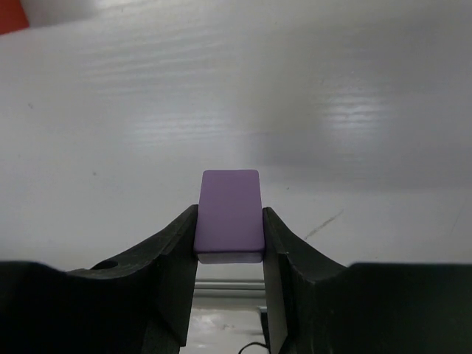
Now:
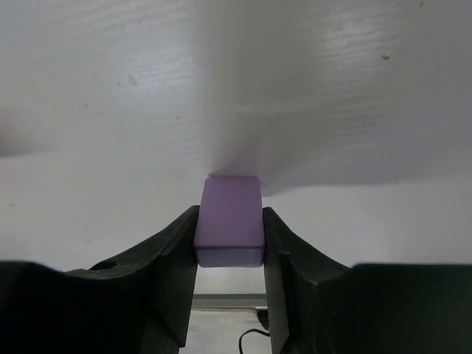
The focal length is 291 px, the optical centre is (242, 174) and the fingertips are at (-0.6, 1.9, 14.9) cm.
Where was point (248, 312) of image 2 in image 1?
[251, 309]
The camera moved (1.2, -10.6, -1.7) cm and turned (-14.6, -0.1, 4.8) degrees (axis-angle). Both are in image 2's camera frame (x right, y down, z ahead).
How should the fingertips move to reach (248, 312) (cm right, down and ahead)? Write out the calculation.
Same point in image 1: (251, 309)
Lens distortion: small
Corrected for the turn = (251, 309) rotated by (14.6, 0.1, -4.8) degrees = (258, 226)
Disparity in y = 226 - 312 = -86 px
Pixels from centre = 226 - 174 = 52 px
Depth = (focal length · move down - pixels from centre · move ahead) / disparity = (291 · (-10.6) - 52 · (-1.7)) / (-86) = (-3084.6 - (-88.4)) / (-86) = -2996.2 / (-86) = 34.8 cm
Right of the camera = (x - centre x) · depth / focal length = (248 - 242) · 34.8 / 291 = 0.7 cm
Down from the camera = (y - centre y) · depth / focal length = (312 - 174) · 34.8 / 291 = 16.5 cm
Offset = (right, down, depth) - fingertips = (0.7, 16.5, 34.8) - (-0.6, 1.9, 14.9) = (1.3, 14.6, 19.9) cm
Is that point where the fingertips would close? no
